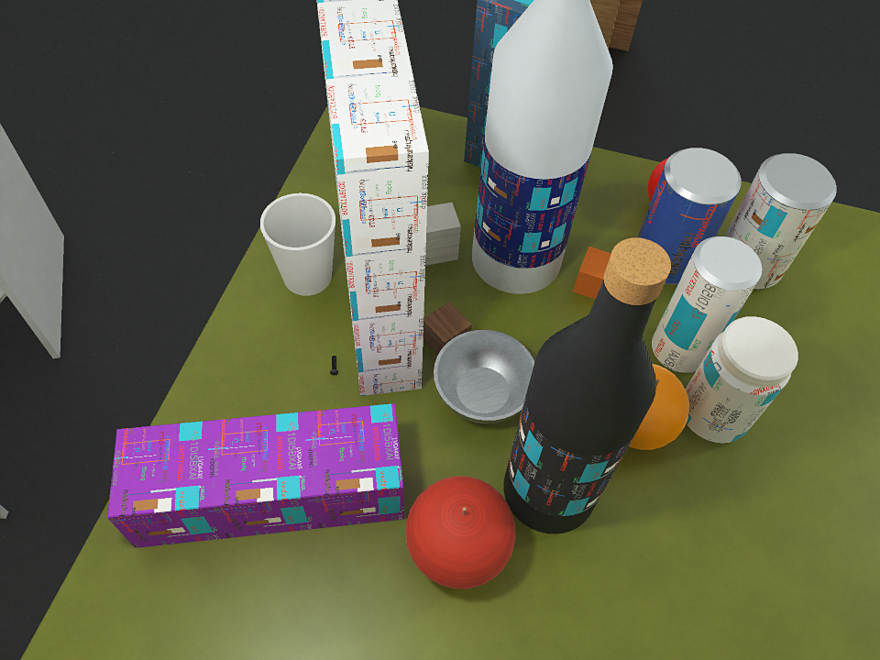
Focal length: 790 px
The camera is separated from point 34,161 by 79.0 in.
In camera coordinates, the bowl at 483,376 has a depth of 27.5 in.
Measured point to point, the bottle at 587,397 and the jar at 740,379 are 7.6 in apart.
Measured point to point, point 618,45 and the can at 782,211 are 71.3 in apart.
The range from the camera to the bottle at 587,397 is 18.0 in.
